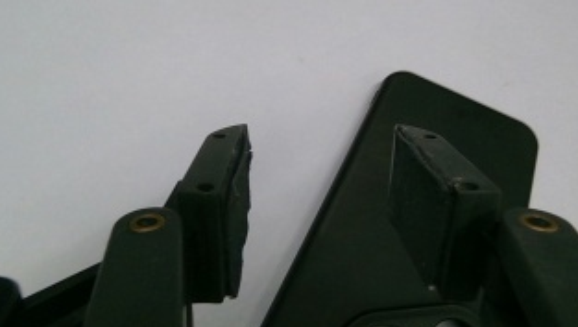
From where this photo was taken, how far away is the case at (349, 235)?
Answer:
15.2 cm or so.
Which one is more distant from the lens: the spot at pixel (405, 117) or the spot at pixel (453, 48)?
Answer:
Looks like the spot at pixel (453, 48).
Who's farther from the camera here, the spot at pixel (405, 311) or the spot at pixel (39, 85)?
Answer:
Looks like the spot at pixel (39, 85).
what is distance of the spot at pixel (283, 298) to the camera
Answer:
The camera is 13.7 cm from the spot at pixel (283, 298).
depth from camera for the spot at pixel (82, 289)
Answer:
Depth: 7.1 cm.
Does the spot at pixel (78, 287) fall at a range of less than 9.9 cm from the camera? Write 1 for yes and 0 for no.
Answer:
1
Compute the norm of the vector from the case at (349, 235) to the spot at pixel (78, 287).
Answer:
Around 10.1 cm.
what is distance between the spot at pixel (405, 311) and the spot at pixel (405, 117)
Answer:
Estimated: 8.5 cm.
